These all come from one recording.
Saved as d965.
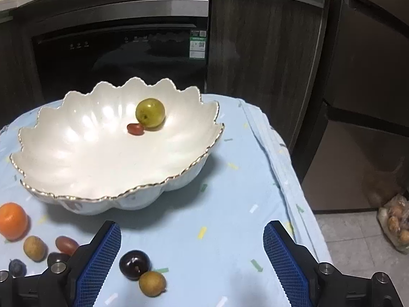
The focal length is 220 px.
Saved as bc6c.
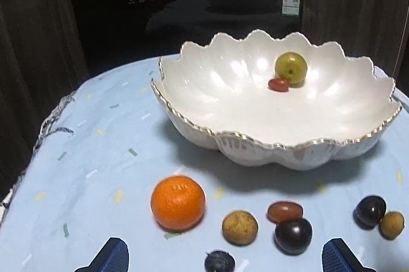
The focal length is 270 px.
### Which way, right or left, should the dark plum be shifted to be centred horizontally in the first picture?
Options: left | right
right

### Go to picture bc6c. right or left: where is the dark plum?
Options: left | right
right

